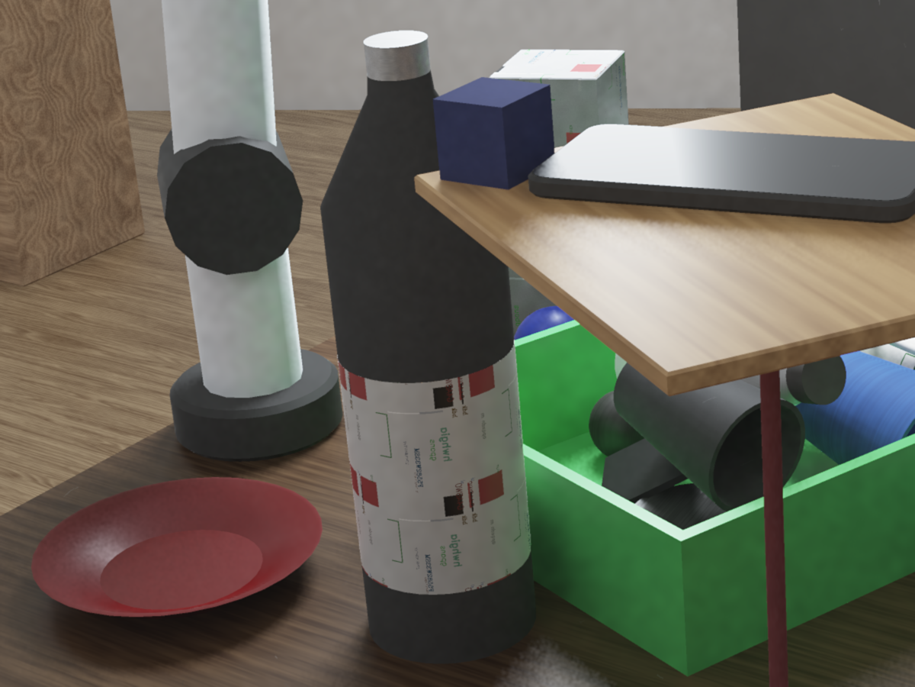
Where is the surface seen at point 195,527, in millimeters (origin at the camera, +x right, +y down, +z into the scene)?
(-151, 106, 1198)

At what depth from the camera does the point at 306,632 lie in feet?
3.56

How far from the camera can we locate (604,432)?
3.984ft

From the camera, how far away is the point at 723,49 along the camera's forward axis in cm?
409.8

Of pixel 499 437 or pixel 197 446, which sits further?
pixel 197 446

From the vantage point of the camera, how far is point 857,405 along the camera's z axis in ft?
3.70

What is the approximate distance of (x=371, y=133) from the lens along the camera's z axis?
0.97 metres

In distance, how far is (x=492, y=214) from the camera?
2.485ft

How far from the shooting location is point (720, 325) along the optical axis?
642mm

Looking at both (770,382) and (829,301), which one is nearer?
(829,301)

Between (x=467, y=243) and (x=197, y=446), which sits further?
(x=197, y=446)

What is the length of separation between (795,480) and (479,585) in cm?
24.7

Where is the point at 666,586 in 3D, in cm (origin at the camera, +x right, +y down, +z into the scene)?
(10.2, 11.8, 100.9)

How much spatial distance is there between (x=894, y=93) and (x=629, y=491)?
1351mm

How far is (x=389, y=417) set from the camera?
998mm

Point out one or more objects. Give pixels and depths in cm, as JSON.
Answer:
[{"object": "phone", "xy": [734, 172], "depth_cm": 75.2}, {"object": "block", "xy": [493, 131], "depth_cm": 77.6}]

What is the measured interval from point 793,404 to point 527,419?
19.8cm

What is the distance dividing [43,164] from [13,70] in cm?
17.4
